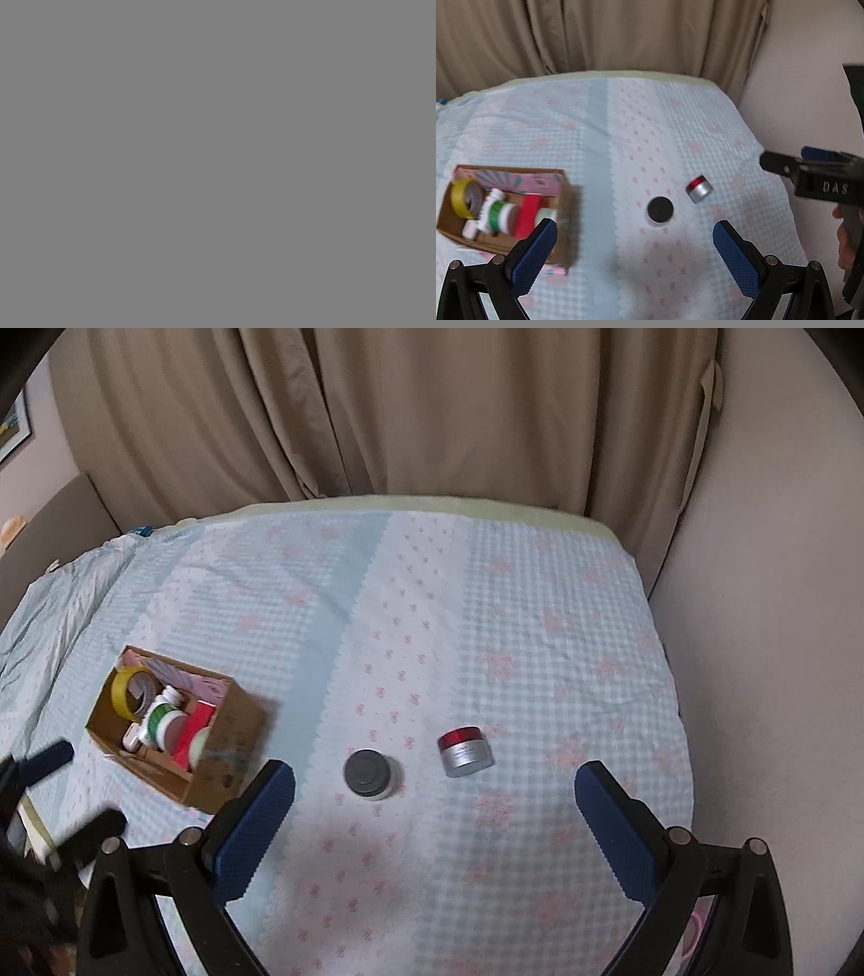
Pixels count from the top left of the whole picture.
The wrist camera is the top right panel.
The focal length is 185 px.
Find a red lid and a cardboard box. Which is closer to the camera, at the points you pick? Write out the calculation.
Red lid: at (696, 182), depth ≈ 39.7 cm
Cardboard box: at (566, 233), depth ≈ 32.3 cm
Compare the depths: 32.3 < 39.7
Answer: cardboard box
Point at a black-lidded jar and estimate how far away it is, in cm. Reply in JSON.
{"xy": [660, 210], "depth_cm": 35.4}
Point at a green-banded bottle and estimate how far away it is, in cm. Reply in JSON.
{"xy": [498, 214], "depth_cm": 29.0}
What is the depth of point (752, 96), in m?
0.690
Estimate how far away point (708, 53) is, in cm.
68.2
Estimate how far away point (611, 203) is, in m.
0.403
